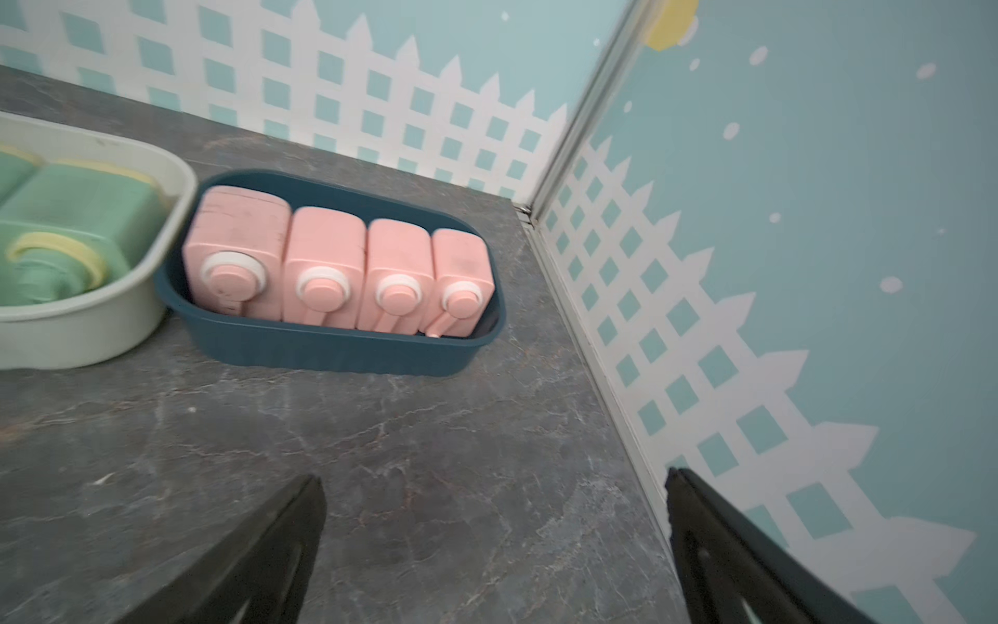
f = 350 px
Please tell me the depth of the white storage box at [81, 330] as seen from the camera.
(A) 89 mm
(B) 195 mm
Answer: (B)
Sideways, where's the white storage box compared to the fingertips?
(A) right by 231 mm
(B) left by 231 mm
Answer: (B)
